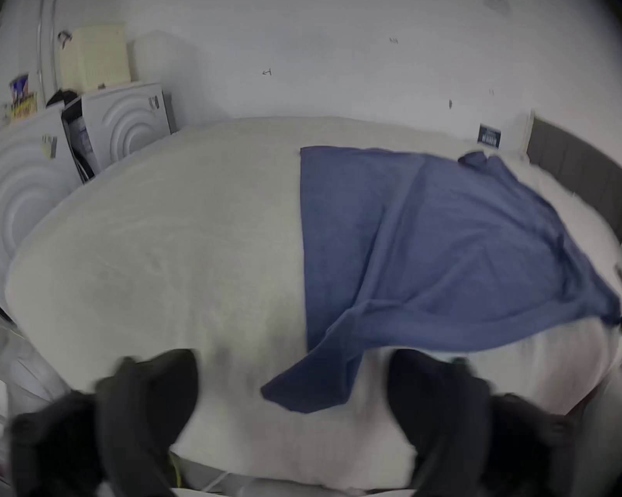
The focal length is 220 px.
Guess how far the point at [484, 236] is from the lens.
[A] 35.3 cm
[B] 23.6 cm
B
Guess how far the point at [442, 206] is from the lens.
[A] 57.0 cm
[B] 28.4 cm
B
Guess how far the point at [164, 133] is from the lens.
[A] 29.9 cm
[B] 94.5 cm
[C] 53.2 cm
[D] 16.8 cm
B
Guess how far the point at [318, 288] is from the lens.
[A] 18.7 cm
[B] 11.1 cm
A
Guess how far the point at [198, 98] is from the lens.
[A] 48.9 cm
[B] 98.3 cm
B
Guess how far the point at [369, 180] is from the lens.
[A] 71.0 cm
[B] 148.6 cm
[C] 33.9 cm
C
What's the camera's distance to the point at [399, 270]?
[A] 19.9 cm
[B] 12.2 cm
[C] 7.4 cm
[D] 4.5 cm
A
